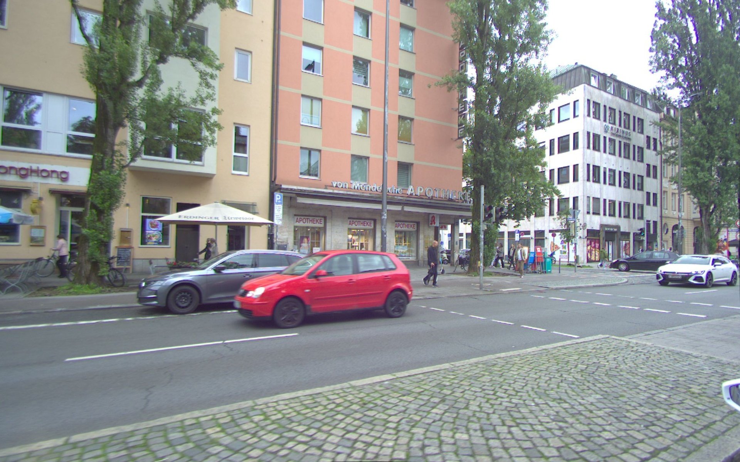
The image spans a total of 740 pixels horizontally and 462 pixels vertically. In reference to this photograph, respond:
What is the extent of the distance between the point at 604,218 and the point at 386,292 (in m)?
42.0

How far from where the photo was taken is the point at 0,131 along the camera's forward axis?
1528cm

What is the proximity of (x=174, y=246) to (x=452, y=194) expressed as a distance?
16.6m

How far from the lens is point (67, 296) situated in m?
9.93

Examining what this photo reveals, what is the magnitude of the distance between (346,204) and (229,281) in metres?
13.9

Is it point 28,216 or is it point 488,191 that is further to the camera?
point 488,191

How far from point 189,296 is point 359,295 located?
160 inches

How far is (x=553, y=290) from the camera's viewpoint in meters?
13.6

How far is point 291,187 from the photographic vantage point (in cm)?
1926

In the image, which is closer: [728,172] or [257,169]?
[257,169]

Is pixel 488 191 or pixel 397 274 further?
pixel 488 191

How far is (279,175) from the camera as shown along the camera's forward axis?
20.6 metres

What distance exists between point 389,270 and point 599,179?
41376mm

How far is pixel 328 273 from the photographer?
7.63 meters

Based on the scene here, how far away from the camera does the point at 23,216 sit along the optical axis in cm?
1253

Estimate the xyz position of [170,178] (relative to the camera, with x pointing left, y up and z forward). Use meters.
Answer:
(9.66, 2.56, 18.08)

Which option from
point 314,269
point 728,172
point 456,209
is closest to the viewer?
point 314,269

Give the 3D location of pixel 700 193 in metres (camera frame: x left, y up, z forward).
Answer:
(-30.91, 3.61, 35.82)

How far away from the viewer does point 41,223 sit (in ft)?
51.5

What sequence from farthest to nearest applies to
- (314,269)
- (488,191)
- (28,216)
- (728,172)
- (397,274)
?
(728,172)
(488,191)
(28,216)
(397,274)
(314,269)

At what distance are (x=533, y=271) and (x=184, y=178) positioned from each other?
19523 mm

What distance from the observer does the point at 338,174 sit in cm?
2229

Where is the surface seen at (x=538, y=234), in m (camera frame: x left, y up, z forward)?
(-19.34, -0.04, 44.25)
